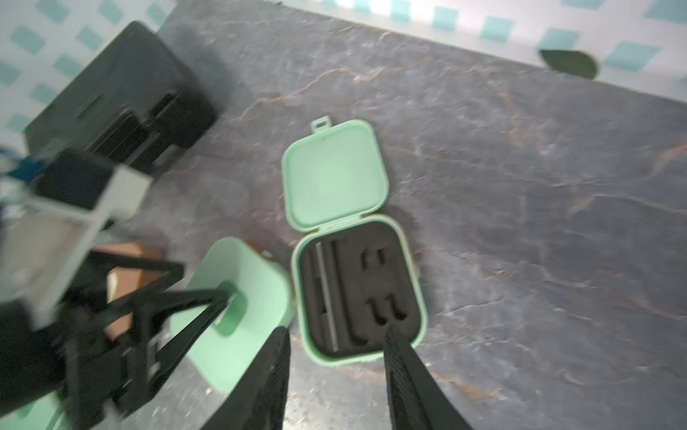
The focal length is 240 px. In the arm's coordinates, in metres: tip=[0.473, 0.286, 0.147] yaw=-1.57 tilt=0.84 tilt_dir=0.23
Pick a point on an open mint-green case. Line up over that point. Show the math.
Open mint-green case: at (356, 287)
Spot straight below the gripper: (376, 323)
Error right in the picture ~ -0.017 m
Error up in the picture ~ 0.028 m
Picture right, in the arm's axes = (cos(yaw), sin(yaw)) = (cos(-1.57), sin(-1.57)) = (0.001, -1.000)
Picture up, in the arm's axes = (-sin(yaw), cos(yaw)) = (1.000, 0.001)
Move = error right * picture right + error up * picture up = -0.017 * (0.001, -1.000) + 0.028 * (1.000, 0.001) = (0.028, 0.017) m
Goal = tip + move = (0.473, 0.286) + (0.028, 0.017) = (0.501, 0.303) m
Length of the move = sqrt(0.028**2 + 0.017**2) = 0.033 m
Already lined up (within 0.02 m)? 0.033 >= 0.02, so no
